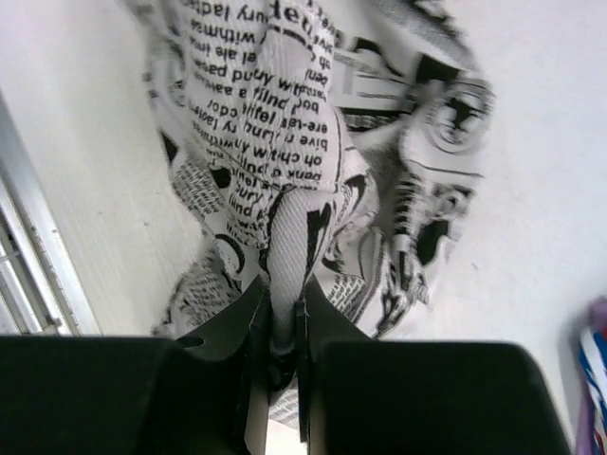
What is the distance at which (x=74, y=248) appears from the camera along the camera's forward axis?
1.005ft

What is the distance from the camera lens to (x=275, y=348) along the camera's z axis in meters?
0.11

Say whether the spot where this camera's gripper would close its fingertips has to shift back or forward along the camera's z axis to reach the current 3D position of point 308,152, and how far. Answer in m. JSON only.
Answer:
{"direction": "back", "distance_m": 0.030}

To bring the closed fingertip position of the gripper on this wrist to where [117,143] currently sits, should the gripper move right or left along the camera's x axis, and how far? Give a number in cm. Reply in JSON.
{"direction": "left", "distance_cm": 14.2}

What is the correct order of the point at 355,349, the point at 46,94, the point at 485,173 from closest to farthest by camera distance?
the point at 355,349
the point at 46,94
the point at 485,173

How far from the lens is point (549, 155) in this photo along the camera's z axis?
0.33 m

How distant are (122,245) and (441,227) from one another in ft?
0.88

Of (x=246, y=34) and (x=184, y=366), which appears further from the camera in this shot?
(x=246, y=34)

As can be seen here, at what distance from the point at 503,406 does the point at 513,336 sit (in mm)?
398

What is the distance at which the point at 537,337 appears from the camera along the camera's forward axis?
1.214 ft

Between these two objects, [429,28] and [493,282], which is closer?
[429,28]

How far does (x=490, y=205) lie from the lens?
1.101ft

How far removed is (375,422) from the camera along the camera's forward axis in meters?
0.03

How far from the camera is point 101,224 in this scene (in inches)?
11.97

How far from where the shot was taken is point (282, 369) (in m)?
0.11

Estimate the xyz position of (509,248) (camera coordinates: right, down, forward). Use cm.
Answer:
(19.4, 1.5, 34.7)

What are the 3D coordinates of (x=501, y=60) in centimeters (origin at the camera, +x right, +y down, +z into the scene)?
(16.7, -14.6, 31.0)

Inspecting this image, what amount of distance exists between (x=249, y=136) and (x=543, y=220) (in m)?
0.33

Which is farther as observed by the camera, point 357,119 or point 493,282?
point 493,282

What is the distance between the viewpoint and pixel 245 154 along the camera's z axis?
11.7cm

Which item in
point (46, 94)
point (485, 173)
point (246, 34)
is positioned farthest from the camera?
point (485, 173)

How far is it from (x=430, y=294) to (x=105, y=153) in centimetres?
29.9

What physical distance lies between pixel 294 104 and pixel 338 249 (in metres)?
0.19

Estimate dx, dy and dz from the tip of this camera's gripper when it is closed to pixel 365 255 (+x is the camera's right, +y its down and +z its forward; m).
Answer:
(0.056, 0.001, 0.150)

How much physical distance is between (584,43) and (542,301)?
0.23 m

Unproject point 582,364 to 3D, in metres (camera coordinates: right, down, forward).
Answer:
(0.264, 0.124, 0.348)

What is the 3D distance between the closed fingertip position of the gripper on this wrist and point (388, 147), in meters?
0.18
